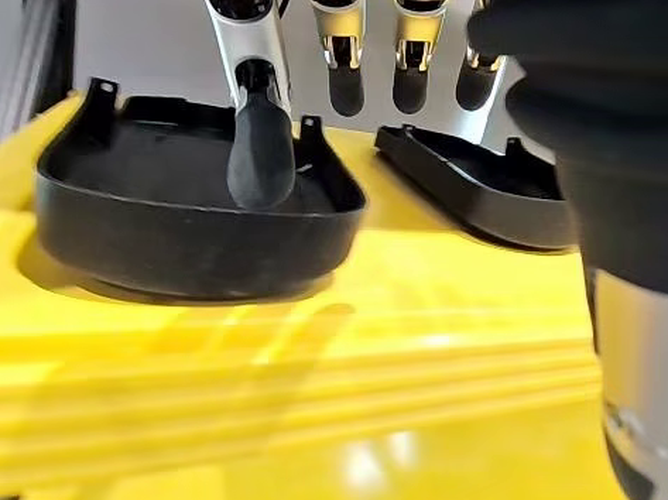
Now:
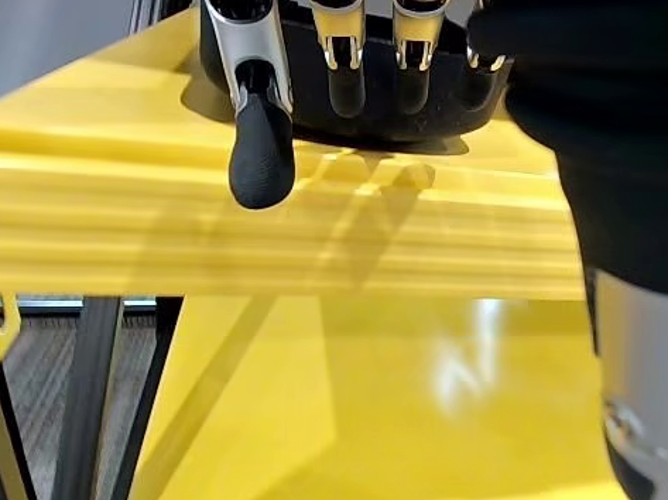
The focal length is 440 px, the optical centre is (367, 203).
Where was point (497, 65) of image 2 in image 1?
on the gripper
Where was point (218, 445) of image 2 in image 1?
out of view
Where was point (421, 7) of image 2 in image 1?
on the gripper
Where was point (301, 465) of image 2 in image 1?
out of view
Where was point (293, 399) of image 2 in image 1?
out of view
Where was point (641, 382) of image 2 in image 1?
on the gripper
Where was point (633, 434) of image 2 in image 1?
on the gripper
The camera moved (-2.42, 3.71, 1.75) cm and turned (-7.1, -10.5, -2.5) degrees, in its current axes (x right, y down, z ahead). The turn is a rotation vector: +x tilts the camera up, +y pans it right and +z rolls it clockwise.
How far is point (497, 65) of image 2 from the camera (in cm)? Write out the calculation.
Same point in image 1: it moves with the camera, so can't triangulate
Estimated depth ~ 15.9 cm
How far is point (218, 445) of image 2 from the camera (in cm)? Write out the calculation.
Same point in image 1: out of view, so can't triangulate
Estimated depth ~ 38.6 cm
